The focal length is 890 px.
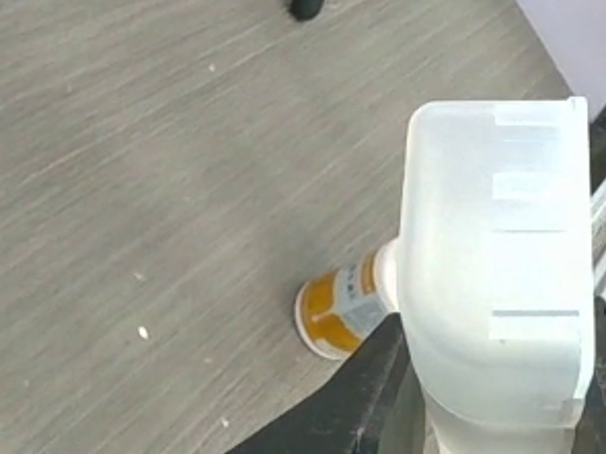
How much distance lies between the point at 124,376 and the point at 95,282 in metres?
0.048

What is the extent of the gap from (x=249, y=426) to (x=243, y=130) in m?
0.178

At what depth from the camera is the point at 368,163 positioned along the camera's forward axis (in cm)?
61.3

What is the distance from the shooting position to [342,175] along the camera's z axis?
0.594 metres

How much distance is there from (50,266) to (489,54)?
1.464 feet

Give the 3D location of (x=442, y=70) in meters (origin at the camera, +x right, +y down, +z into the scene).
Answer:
(0.113, -0.126, 0.707)

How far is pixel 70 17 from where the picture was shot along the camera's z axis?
0.510m

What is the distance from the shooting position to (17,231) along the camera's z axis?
1.479 feet

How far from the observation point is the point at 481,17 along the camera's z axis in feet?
2.530

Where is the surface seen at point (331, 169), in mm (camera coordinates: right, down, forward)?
(21, -38, 589)

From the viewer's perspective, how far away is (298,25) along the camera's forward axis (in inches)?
24.38

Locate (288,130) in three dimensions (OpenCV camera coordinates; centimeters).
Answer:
(-0.6, -6.2, 58.0)

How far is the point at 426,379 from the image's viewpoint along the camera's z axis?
0.112 m

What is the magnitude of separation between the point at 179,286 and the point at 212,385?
5.5cm

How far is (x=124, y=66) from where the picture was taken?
1.708 feet

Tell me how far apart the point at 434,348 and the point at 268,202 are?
1.459 feet

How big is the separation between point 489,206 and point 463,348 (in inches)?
0.68

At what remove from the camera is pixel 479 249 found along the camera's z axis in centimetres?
10.4
